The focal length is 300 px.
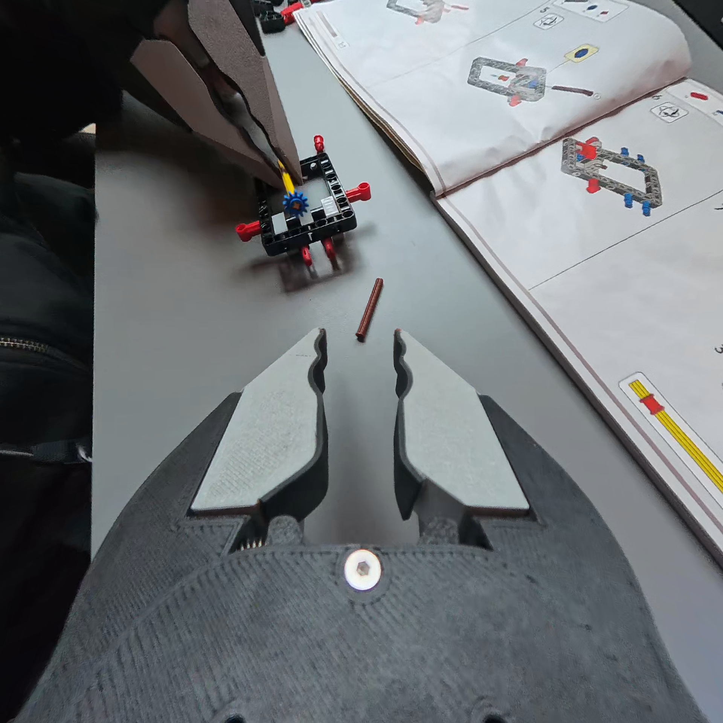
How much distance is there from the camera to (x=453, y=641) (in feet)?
0.139

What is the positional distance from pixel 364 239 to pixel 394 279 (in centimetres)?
3.7

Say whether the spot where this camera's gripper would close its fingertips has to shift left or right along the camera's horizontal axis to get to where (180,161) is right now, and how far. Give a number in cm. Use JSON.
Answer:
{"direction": "left", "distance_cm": 14.7}

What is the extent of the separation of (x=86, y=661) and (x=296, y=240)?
0.565 feet

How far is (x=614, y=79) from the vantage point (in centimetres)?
19.7

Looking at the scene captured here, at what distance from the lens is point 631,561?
129 mm

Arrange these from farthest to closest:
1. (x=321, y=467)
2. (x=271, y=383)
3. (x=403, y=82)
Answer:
(x=403, y=82) > (x=271, y=383) > (x=321, y=467)

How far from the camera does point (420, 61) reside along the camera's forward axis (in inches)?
9.69

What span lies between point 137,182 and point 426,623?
332 mm

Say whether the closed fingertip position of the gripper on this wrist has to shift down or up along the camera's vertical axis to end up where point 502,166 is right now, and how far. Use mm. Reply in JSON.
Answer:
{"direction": "up", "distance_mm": 114}

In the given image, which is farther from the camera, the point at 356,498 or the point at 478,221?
the point at 478,221

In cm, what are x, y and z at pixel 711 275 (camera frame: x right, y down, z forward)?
(18.4, -4.5, 15.9)

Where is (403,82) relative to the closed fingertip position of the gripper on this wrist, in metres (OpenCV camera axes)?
(0.034, -0.205, 0.086)

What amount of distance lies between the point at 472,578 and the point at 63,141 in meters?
0.455

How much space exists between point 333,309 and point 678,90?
0.271 meters

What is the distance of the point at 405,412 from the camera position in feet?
0.286

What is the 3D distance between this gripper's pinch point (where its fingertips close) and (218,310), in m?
0.103

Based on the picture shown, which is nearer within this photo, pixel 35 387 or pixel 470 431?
pixel 470 431

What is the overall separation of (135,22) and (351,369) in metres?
0.219

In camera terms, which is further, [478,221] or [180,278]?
[180,278]

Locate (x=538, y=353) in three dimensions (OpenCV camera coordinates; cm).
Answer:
(9.5, -0.4, 16.2)

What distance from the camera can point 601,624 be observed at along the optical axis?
0.047 m

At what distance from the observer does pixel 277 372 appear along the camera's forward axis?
10.3cm

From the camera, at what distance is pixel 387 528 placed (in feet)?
0.472

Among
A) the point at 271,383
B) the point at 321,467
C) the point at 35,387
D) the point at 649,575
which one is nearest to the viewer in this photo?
the point at 321,467

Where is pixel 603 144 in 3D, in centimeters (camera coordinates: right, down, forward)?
(15.5, -13.9, 19.4)

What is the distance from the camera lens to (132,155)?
0.257m
